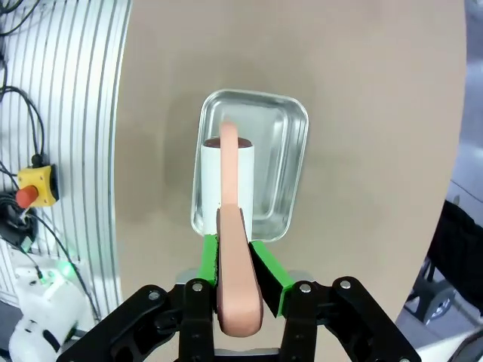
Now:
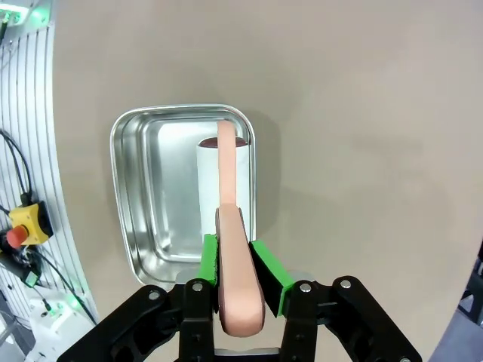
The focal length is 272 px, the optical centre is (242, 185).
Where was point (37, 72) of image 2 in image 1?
[72, 39]
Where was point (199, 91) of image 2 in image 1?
[257, 88]
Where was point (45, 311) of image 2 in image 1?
[34, 280]
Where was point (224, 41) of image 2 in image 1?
[280, 55]
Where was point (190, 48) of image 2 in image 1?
[255, 55]
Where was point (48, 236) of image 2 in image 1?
[55, 200]
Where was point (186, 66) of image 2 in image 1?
[250, 67]
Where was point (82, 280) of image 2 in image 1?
[82, 247]
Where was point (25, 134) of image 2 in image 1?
[47, 97]
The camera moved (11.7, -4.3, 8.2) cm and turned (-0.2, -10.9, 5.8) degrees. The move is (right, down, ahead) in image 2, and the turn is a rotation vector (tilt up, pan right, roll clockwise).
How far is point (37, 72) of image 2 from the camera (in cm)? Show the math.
In image 1: (72, 39)
Lens distortion: too large to triangulate
Estimated depth: about 39.2 cm
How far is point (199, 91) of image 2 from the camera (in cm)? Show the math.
In image 1: (257, 88)
Lens distortion: too large to triangulate
Estimated depth: about 26.4 cm
